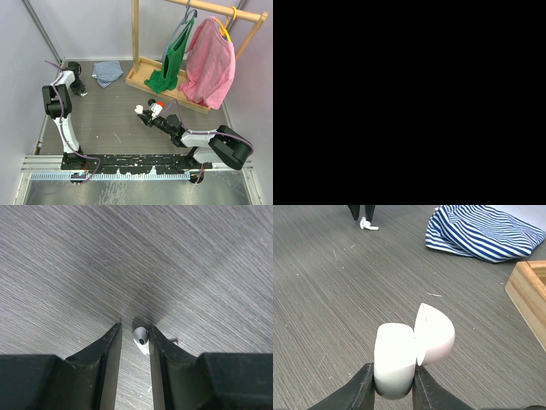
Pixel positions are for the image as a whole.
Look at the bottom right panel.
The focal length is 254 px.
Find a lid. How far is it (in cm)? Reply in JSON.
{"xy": [436, 333], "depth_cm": 12.0}
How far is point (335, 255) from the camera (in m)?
0.442
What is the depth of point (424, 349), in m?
0.119
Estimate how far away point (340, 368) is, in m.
0.299
